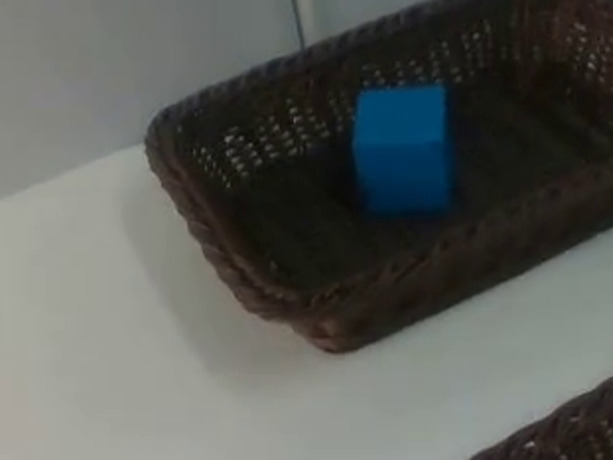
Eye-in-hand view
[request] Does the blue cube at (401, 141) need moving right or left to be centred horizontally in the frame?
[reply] left
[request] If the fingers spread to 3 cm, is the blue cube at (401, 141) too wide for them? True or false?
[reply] True
